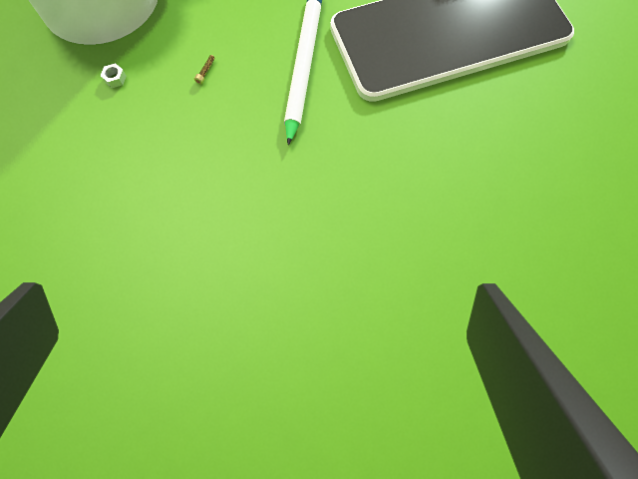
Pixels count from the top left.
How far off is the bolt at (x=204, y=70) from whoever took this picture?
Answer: around 29.2 cm
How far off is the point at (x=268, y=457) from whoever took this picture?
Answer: around 22.2 cm
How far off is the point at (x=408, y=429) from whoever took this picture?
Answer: around 22.8 cm
